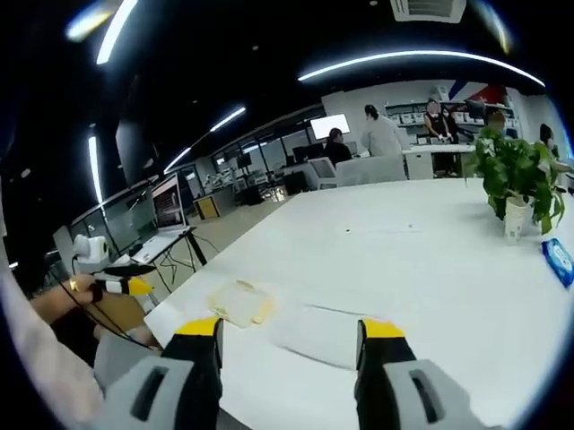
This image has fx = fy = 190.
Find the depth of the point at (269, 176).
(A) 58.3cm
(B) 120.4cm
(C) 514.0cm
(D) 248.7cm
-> (C)
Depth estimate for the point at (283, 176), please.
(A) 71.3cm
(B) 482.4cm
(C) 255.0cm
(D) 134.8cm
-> (B)
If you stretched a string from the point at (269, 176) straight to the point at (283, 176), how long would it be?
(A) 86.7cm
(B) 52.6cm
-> (B)
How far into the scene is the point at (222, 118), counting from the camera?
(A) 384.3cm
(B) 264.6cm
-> (A)
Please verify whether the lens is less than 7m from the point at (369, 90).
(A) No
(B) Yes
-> (B)
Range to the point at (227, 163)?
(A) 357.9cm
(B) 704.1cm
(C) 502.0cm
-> (C)
